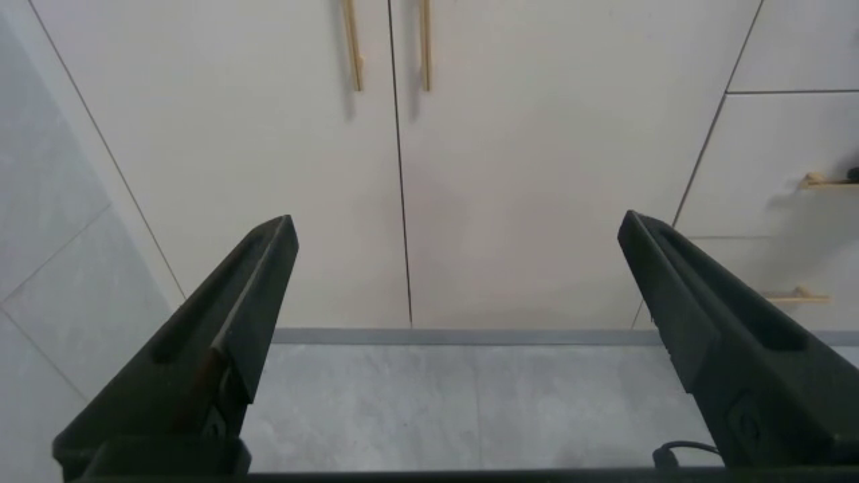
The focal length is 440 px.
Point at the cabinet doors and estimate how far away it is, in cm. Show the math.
Location: (538, 160)
Edges: (403, 164), (693, 164)
Apparent size = 693 − 403 = 290 px
True size ≈ 39.2 cm
Distance from the camera = focal length × true size / apparent size = 440 × 39.2 / 290 = 59.5 cm
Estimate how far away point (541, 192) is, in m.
0.619
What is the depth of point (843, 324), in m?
0.768
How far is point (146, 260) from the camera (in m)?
0.721
